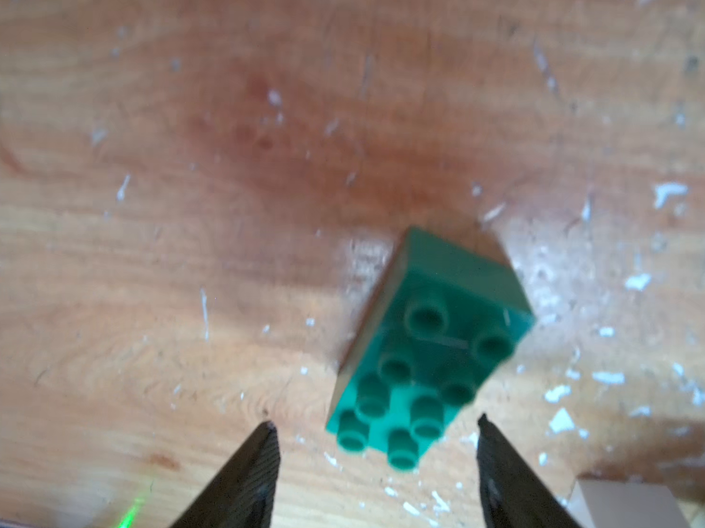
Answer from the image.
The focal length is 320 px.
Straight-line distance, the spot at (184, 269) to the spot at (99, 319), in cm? Straight line: 4.7 cm.
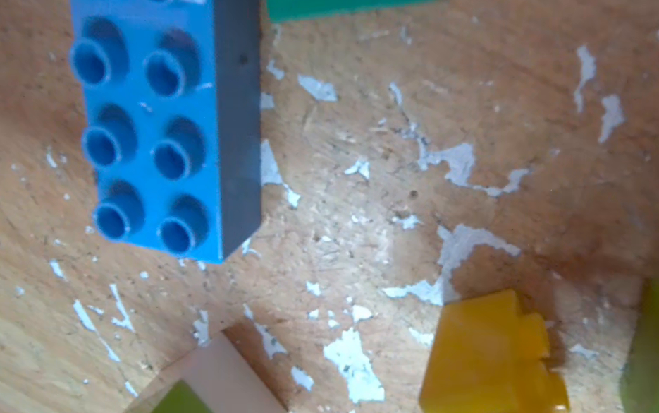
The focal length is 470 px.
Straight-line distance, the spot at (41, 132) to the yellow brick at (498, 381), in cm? Straight line: 13.5 cm.
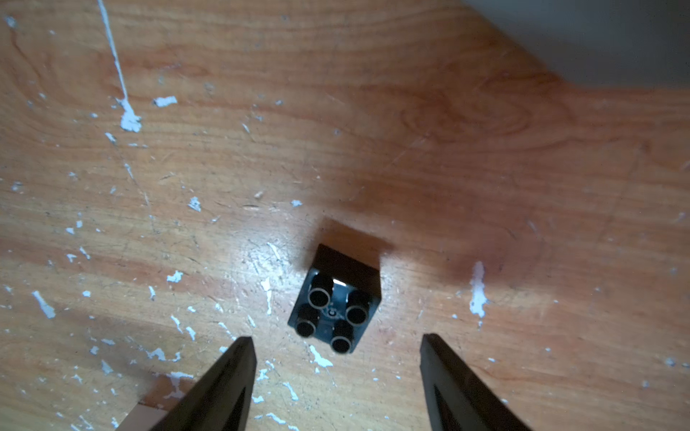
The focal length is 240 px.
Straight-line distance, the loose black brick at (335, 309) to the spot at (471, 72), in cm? Straight line: 10.0 cm.
